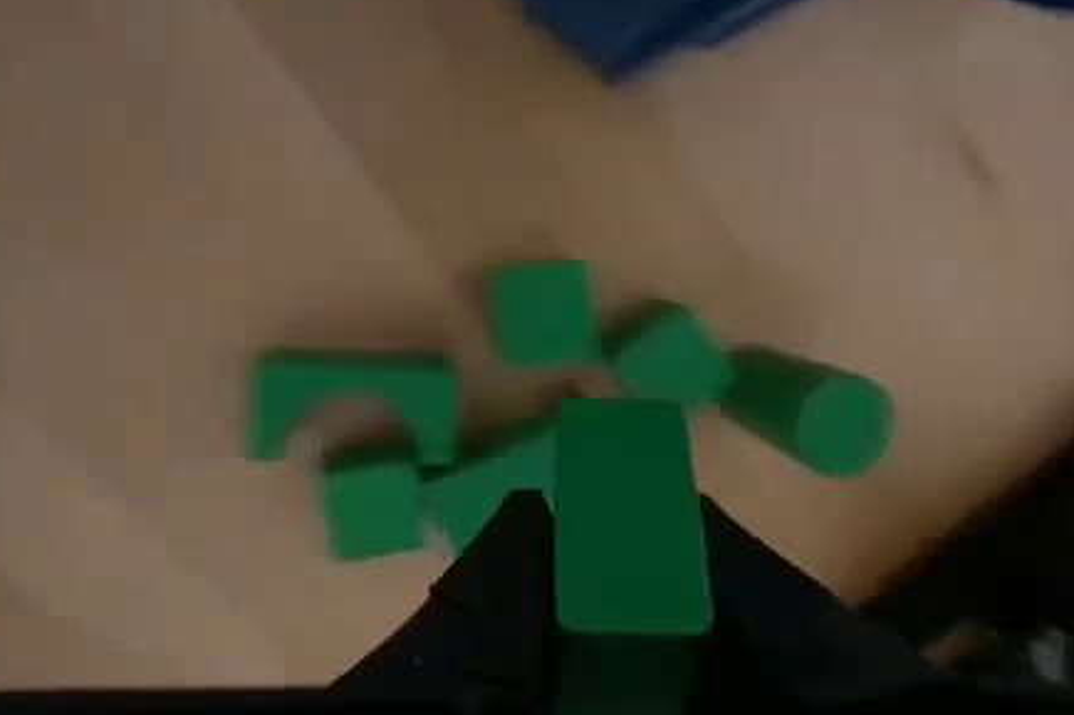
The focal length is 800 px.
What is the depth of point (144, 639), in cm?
27.0
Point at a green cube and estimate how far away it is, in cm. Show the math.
Location: (540, 293)
Endpoints: (539, 264), (547, 367)
Apparent size = sqrt((547 - 539)^2 + (367 - 264)^2) = 103 px
Real size ≈ 3.1 cm
Distance from the camera = focal length * real size / apparent size = 800 * 3.1 / 103 = 24.1 cm
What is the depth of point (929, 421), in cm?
29.3
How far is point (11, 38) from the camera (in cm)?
22.9
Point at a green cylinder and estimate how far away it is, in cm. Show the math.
Location: (800, 402)
Endpoints: (730, 388), (890, 441)
Apparent size = sqrt((890 - 730)^2 + (441 - 388)^2) = 169 px
Real size ≈ 5.1 cm
Distance from the camera = focal length * real size / apparent size = 800 * 5.1 / 169 = 24.1 cm
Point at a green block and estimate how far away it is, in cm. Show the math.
Location: (629, 523)
Endpoints: (558, 517), (699, 517)
Apparent size = 699 - 558 = 141 px
Real size ≈ 1.5 cm
Distance from the camera = focal length * real size / apparent size = 800 * 1.5 / 141 = 8.5 cm
